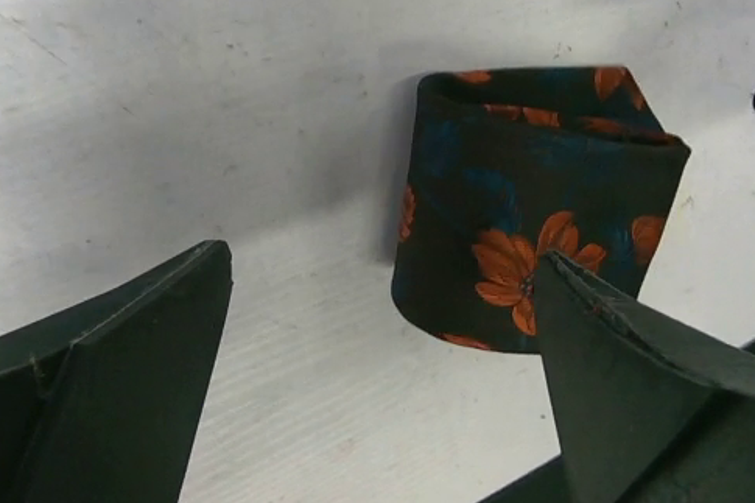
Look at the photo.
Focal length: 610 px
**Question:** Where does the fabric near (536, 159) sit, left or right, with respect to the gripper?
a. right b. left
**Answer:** a

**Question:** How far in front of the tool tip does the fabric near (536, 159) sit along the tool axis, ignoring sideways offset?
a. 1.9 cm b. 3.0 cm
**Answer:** b

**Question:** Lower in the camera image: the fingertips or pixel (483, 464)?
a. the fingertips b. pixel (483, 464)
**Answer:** b

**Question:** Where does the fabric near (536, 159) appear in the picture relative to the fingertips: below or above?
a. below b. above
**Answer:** b

